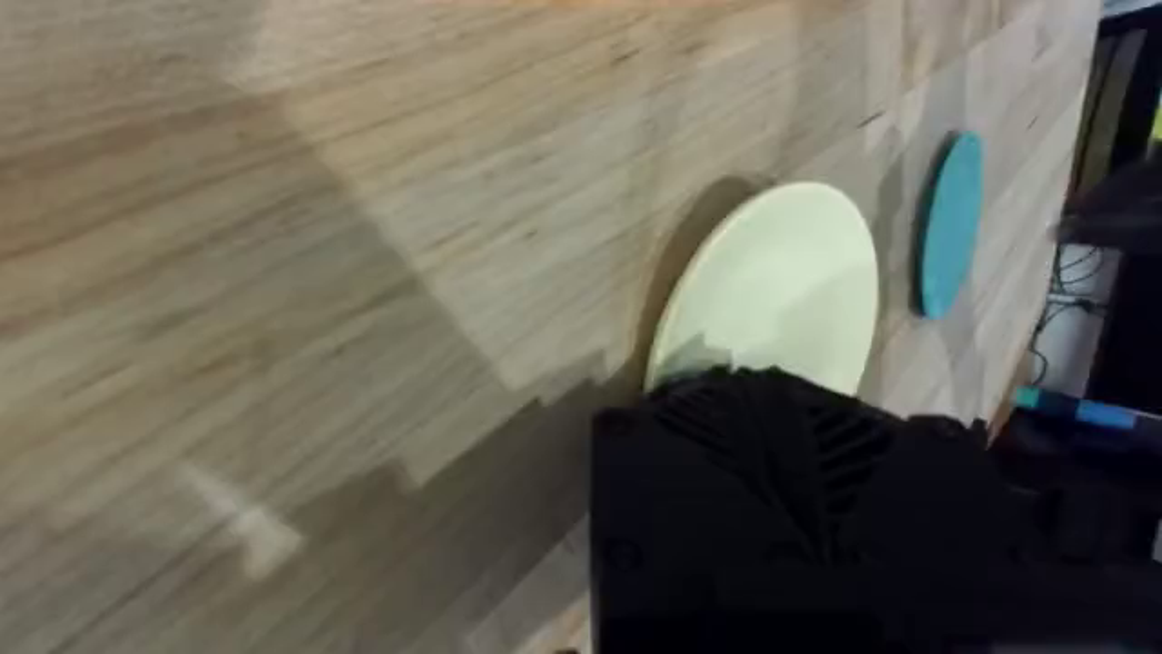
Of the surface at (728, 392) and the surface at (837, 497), the surface at (728, 392) is lower.
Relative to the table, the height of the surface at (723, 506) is 6 centimeters.
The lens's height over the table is 10 centimeters.
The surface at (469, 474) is 0 centimeters above the table.
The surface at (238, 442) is 0 centimeters above the table.
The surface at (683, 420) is 4 centimeters above the table.
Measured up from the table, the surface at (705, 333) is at 2 centimeters.
